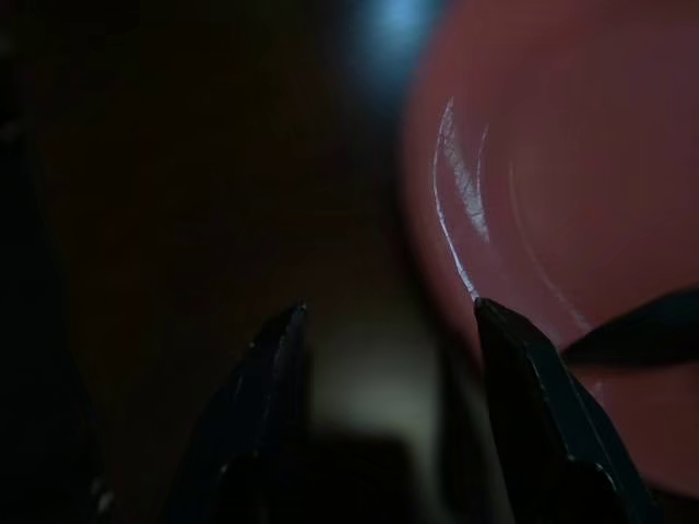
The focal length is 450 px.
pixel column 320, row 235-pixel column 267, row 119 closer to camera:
Pixel column 320, row 235
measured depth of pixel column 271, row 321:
0.140 metres
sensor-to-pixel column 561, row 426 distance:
0.068 metres
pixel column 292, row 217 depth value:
0.151 metres
